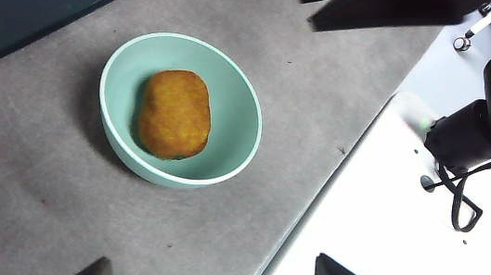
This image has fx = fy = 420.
I'm aiming for the bowl at [117, 81]: left or right from here?
left
Gripper pointing at the golden oval fruit at [175, 114] with under 2 inches of offset from its axis?
yep
What's the camera's distance to the golden oval fruit at [175, 114]? A rough figure will do.
around 12 inches
Along the line the hand is pointing, how far ahead of the fingertips does the bowl at [117, 81] lie? A rough figure will do.
around 8 inches
